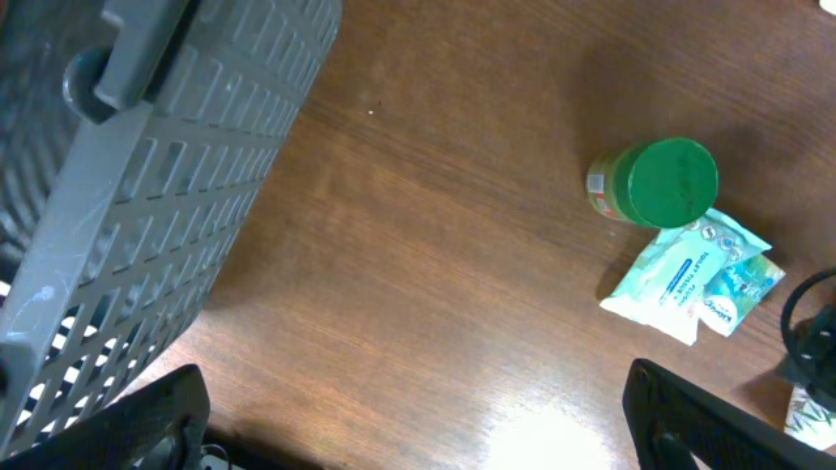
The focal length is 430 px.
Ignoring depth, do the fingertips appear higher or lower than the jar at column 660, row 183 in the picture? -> In the picture, the fingertips appear lower than the jar at column 660, row 183.
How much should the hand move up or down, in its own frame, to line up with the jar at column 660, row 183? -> The gripper should go 1.1 in down.
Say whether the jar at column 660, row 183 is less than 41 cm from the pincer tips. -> yes
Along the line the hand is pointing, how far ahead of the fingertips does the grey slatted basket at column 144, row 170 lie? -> Around 3.5 in forward.
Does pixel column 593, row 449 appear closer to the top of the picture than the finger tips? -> No.
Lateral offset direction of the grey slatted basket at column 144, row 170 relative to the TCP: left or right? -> Left, that's it.
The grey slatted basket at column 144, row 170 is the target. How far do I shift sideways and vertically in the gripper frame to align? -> You'd move 4.2 in left and 0.9 in up.
